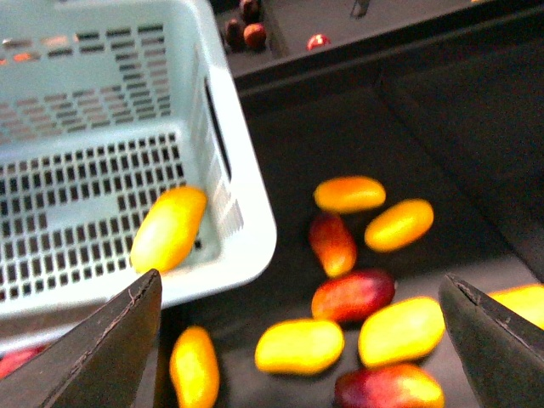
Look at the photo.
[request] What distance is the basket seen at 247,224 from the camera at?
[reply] 26.1 centimeters
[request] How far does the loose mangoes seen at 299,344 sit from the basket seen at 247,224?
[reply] 21.1 centimeters
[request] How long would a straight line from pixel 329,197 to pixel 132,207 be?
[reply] 30.3 centimeters
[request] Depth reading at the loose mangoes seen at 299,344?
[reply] 40.1 centimeters
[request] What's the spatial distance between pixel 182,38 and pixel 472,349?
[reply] 34.8 centimeters
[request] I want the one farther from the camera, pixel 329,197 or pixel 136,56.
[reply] Pixel 329,197
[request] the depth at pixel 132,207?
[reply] 42.7 centimeters
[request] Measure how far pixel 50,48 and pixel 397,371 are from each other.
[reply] 48.0 centimeters
